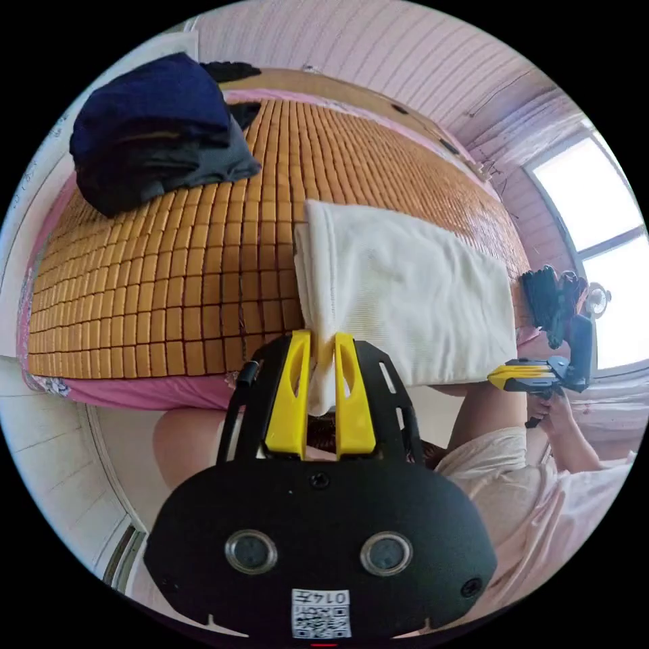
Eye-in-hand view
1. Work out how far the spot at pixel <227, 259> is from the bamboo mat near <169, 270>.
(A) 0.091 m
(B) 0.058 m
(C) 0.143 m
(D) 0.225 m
(A)
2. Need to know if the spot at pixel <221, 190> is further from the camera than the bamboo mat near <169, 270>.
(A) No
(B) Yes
(B)
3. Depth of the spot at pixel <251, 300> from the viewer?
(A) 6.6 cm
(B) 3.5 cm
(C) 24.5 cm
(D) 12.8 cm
(C)
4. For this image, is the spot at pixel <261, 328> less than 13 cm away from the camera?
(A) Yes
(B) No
(B)
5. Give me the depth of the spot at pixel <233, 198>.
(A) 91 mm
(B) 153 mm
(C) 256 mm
(C)
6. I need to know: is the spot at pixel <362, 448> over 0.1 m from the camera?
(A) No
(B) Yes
(A)
